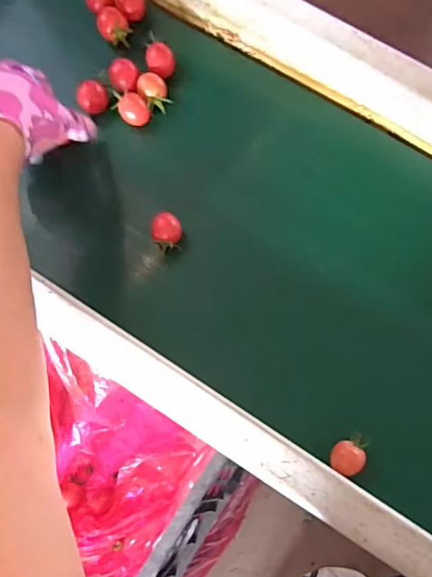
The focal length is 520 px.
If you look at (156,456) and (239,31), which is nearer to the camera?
(239,31)

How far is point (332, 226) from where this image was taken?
0.511 meters

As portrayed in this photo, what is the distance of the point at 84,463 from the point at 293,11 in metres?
0.574

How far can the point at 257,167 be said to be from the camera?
53.6 cm

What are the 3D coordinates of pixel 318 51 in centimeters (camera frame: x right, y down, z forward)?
(10.1, -21.1, 51.2)

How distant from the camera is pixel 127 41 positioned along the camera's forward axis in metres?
0.590

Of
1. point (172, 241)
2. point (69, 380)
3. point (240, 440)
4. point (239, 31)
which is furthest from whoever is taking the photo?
point (69, 380)

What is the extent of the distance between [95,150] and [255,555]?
0.688 m

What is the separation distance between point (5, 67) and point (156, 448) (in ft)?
1.391

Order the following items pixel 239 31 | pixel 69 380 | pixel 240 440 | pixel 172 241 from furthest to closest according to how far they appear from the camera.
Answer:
pixel 69 380 → pixel 239 31 → pixel 172 241 → pixel 240 440

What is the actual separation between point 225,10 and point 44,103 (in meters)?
0.207

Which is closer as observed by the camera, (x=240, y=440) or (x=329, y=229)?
(x=240, y=440)

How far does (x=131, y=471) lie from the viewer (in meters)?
0.664

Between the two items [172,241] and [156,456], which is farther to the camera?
[156,456]

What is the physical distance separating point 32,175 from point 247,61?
9.80 inches

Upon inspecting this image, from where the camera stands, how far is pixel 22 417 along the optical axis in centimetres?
31.0

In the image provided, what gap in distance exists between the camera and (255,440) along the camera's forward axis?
1.200 ft

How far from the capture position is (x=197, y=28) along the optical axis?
0.595 meters

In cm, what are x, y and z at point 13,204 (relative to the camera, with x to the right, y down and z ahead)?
(-13.5, -5.1, 40.0)

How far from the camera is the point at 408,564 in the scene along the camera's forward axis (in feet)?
1.034

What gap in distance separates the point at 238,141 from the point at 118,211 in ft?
0.465

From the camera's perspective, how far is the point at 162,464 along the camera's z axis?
2.138 ft

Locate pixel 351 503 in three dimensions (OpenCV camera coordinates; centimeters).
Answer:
(9.7, 15.5, 33.7)
